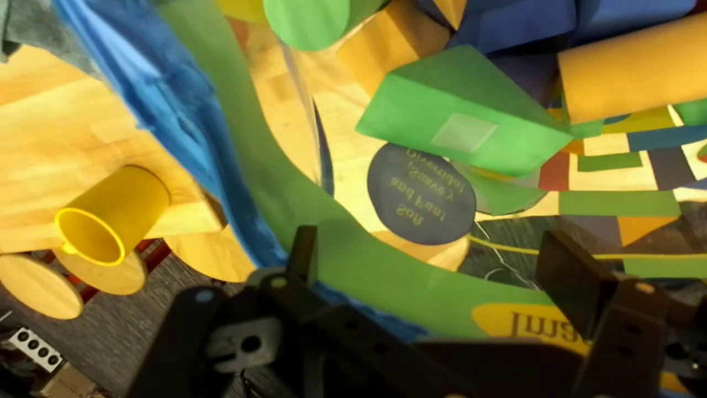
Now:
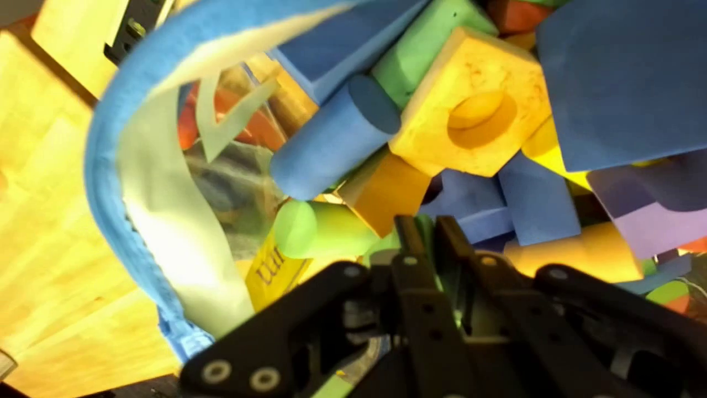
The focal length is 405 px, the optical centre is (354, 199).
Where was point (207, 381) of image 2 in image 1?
on the gripper
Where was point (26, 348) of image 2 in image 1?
out of view
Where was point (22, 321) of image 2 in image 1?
out of view
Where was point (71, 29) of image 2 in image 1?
out of view
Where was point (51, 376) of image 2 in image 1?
out of view
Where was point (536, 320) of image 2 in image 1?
on the gripper
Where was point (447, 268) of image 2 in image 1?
on the gripper
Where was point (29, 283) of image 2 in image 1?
out of view
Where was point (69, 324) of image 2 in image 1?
out of view
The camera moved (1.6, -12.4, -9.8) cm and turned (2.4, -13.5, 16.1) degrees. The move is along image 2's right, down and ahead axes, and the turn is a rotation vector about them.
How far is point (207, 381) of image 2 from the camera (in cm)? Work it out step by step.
Same point in image 1: it moves with the camera, so can't triangulate
Estimated depth ≈ 7.8 cm
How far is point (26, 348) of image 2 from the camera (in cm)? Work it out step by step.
Same point in image 1: out of view, so can't triangulate
Estimated depth ≈ 125.0 cm
